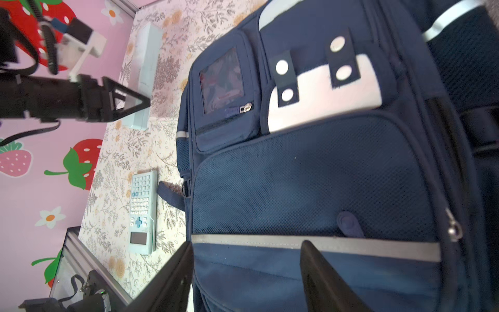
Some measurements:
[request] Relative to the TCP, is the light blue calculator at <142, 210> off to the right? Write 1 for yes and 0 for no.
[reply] 0
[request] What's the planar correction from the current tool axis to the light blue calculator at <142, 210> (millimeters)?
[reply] left by 227 millimeters, then down by 195 millimeters
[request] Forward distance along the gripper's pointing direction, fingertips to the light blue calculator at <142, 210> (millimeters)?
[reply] 231 millimeters
